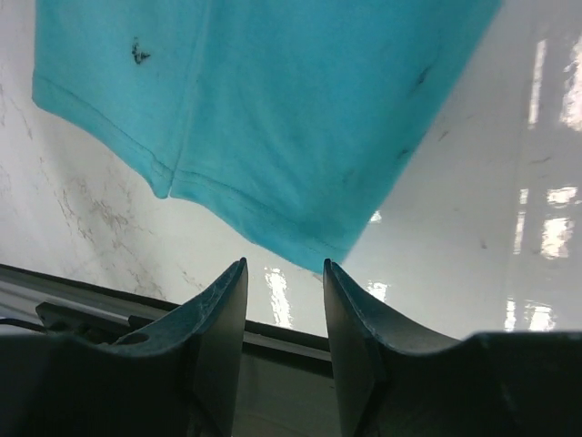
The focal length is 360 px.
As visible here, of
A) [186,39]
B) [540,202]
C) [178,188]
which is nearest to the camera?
[540,202]

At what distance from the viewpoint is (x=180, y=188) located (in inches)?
8.59

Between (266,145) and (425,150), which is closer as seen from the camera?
(425,150)

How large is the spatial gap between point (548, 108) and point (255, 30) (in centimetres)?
11.6

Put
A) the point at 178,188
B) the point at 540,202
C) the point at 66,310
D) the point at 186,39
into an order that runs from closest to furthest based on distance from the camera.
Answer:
the point at 540,202, the point at 186,39, the point at 178,188, the point at 66,310

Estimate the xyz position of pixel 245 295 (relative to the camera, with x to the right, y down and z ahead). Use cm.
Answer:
(-1.7, 2.9, 13.7)

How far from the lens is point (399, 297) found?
0.605ft

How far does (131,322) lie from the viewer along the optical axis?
322mm

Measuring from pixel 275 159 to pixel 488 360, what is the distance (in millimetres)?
151

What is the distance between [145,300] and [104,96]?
0.554ft

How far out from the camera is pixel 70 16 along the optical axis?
0.626 ft

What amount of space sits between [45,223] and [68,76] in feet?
0.532

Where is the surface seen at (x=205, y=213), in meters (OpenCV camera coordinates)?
(-0.051, -0.004, 0.220)

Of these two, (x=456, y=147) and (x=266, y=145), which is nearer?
(x=456, y=147)

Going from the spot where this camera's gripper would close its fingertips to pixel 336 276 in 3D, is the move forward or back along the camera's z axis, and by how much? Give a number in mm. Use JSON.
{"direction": "back", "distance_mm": 25}

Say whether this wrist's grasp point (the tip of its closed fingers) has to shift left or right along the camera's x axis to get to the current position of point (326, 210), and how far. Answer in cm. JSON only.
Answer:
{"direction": "right", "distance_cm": 2.0}

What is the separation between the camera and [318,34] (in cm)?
14.0

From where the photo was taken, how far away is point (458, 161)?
0.466 feet

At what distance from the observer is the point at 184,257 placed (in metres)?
0.249

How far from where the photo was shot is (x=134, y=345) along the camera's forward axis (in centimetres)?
6.6

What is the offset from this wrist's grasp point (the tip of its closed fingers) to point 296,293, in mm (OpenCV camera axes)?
(7, 24, 67)

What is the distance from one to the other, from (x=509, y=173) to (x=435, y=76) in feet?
0.155

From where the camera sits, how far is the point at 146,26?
0.176m

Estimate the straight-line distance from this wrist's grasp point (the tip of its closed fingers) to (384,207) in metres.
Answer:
0.055

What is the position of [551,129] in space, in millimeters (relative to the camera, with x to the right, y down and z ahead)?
(93, -32, 124)

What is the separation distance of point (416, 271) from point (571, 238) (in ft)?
0.207
